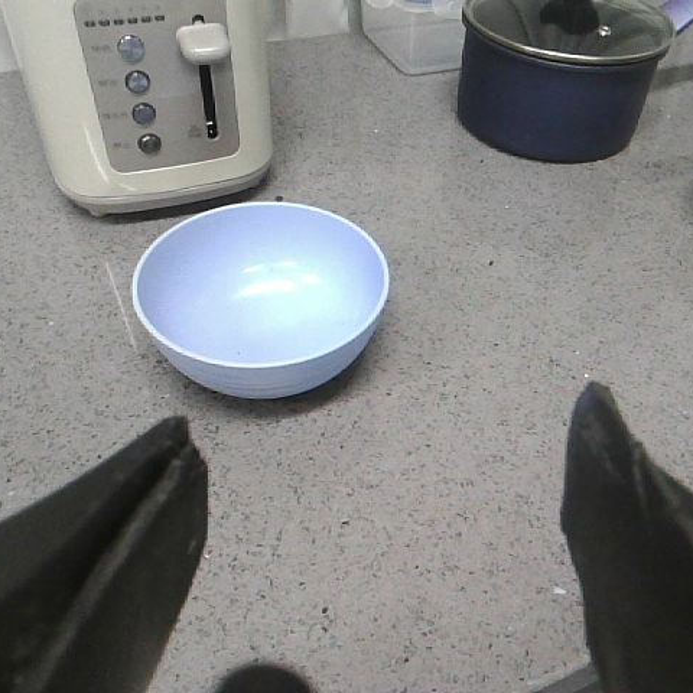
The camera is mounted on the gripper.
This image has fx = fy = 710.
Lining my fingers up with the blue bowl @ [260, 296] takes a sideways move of 8.0 centimeters to the left.
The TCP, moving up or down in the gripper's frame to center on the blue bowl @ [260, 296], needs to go 6.7 centimeters down.
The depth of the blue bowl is 42.9 centimeters.
